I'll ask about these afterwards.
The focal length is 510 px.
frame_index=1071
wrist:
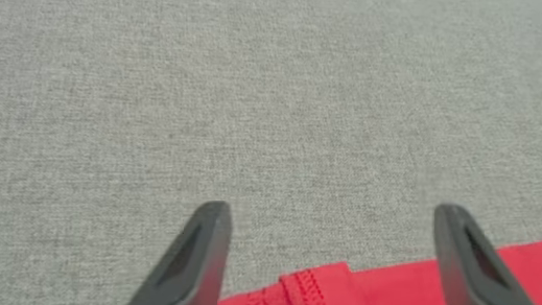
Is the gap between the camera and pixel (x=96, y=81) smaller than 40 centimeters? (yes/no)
yes

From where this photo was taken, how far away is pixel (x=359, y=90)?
Its depth is about 24.3 centimeters.

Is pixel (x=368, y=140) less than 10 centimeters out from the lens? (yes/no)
no

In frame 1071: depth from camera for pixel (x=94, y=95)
Roughly 21.3 centimeters from the viewpoint.

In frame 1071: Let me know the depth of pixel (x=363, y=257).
I'd estimate 17.9 centimeters.

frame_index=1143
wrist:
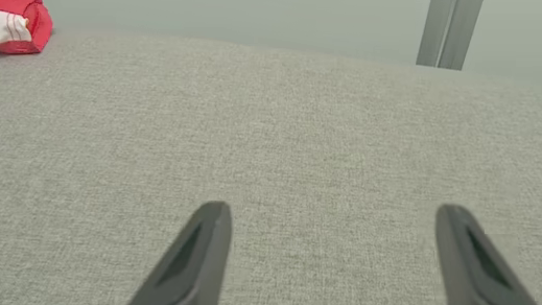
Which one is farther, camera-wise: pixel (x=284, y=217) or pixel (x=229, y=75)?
Pixel (x=229, y=75) lies farther out.

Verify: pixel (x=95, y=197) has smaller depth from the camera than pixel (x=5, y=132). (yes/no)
yes

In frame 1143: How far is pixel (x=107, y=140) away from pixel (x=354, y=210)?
Estimated: 15.7 centimeters.

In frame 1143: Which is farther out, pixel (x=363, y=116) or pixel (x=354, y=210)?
I think pixel (x=363, y=116).

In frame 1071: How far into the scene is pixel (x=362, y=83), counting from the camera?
The camera is 24.7 centimeters from pixel (x=362, y=83).

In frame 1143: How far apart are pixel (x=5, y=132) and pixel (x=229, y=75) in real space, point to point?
Roughly 16.3 centimeters.

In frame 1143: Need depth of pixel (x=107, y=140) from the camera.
32.0 centimeters, roughly.

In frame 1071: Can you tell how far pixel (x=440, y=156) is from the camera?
Around 22.0 centimeters.

